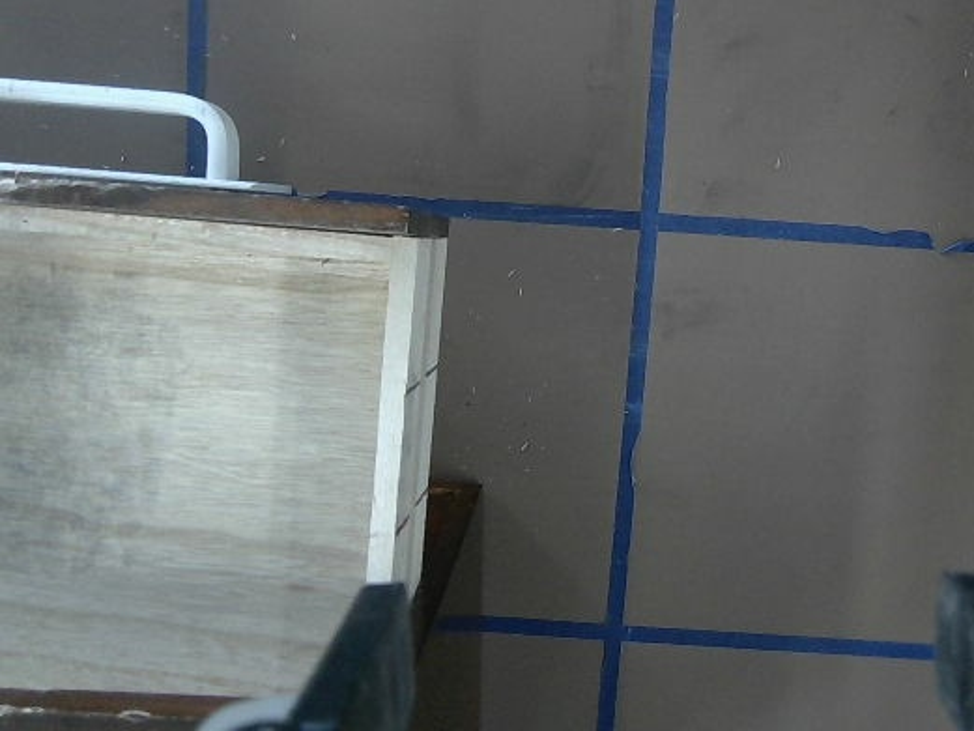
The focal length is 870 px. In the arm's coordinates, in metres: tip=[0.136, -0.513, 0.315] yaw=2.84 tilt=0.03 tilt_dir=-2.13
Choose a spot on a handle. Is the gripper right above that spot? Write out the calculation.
Handle: at (14, 90)
Where the gripper would land: (624, 346)
Offset right in the image ≈ -0.228 m
Offset up in the image ≈ 0.123 m
Image right, in the arm's axes = (cos(yaw), sin(yaw)) = (cos(2.84), sin(2.84)) = (-0.955, 0.297)
Image up, in the arm's axes = (-sin(yaw), cos(yaw)) = (-0.297, -0.955)
Move = offset right * image right + offset up * image up = -0.228 * (-0.955, 0.297) + 0.123 * (-0.297, -0.955) = (0.181, -0.185) m
New position = tip + move = (0.136, -0.513) + (0.181, -0.185) = (0.317, -0.698) m
Length of the move = sqrt(0.181^2 + (-0.185)^2) = 0.259 m
Lined up (within 0.02 m)? 0.259 >= 0.02, so no
